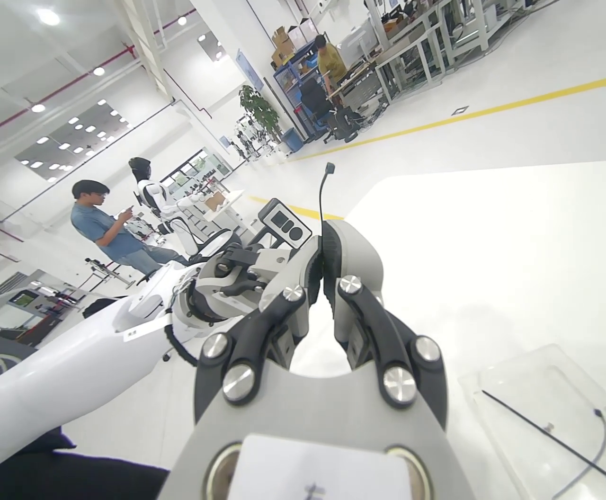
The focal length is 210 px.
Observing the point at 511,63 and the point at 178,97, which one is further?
the point at 178,97

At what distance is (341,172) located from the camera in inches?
113.32

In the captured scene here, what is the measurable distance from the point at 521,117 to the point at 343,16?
4.294 meters

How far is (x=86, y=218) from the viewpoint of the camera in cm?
213.8

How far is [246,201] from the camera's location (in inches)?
187.85

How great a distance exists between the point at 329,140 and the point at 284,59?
6.147ft

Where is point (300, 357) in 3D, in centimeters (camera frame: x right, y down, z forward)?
(-3.7, 22.0, 37.5)

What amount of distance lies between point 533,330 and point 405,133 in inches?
109.25

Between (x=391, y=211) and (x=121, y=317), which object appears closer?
(x=121, y=317)

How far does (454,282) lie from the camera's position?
1.042 ft

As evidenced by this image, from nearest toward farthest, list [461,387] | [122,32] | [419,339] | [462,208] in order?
1. [419,339]
2. [461,387]
3. [462,208]
4. [122,32]

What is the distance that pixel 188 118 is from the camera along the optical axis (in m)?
5.712

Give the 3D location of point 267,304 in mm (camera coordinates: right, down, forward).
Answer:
(-21, 27, 82)

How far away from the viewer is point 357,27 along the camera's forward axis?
3465 mm

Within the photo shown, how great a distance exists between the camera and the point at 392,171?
2099 millimetres

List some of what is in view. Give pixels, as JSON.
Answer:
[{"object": "zip tie", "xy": [322, 209]}]

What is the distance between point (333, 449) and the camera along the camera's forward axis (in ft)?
0.150

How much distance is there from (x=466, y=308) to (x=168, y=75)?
764.0cm
